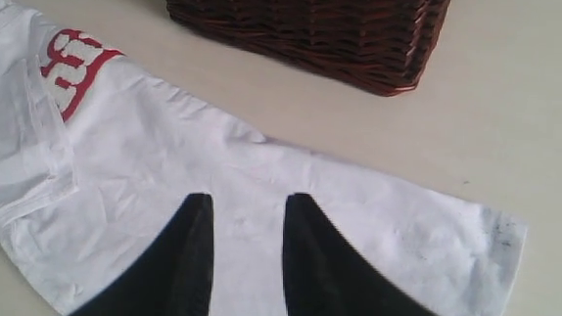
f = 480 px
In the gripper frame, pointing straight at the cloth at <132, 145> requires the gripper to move down.
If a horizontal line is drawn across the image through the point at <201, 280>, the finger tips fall above it.
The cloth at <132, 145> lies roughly 0.371 m from the fingertips.
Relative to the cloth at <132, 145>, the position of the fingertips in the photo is lower.
